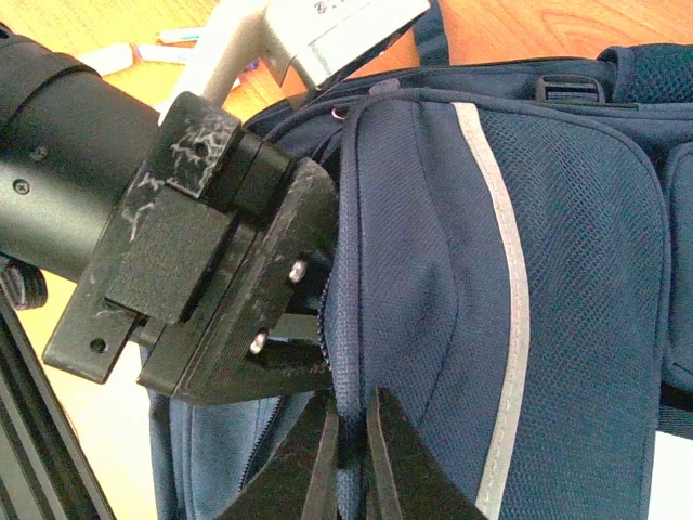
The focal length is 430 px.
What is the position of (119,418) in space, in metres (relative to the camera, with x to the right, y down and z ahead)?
(-0.184, 0.129, 0.339)

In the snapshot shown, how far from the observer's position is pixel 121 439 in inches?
13.22

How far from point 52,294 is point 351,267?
37.9cm

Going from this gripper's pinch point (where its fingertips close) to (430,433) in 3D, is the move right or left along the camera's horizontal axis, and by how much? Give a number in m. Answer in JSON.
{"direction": "right", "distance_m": 0.022}

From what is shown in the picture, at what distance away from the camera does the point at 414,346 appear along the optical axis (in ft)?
0.364

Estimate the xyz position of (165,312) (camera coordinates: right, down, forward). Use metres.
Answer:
(-0.042, 0.012, 0.098)

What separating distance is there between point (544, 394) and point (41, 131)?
16.2cm

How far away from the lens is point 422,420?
0.378 feet

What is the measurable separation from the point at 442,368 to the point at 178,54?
0.383 m

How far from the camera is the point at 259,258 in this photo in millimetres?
107

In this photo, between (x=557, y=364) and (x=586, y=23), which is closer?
(x=557, y=364)

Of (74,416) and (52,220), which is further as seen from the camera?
(74,416)

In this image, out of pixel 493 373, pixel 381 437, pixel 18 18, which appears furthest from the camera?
pixel 18 18

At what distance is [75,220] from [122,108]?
0.035m

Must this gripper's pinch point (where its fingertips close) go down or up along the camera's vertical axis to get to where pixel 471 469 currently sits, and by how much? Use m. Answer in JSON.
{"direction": "down", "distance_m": 0.027}

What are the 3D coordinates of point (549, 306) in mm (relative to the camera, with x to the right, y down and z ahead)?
(68, 16, 141)

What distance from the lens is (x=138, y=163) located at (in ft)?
0.365

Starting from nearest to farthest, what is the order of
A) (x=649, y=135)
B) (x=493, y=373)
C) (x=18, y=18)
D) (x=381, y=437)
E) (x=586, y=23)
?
1. (x=381, y=437)
2. (x=493, y=373)
3. (x=649, y=135)
4. (x=586, y=23)
5. (x=18, y=18)

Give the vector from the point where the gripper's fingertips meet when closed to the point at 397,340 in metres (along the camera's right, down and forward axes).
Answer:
(0.012, -0.013, 0.011)

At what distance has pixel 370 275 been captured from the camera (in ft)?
0.338

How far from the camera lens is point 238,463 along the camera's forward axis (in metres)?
0.195

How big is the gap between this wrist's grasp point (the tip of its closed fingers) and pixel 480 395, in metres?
0.049

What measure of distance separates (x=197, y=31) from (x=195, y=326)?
36.6 centimetres

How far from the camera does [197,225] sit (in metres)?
0.099

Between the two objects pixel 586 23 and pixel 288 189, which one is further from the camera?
pixel 586 23

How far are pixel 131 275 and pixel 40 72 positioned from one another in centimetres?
6.3

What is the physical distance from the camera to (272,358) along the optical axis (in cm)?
12.3
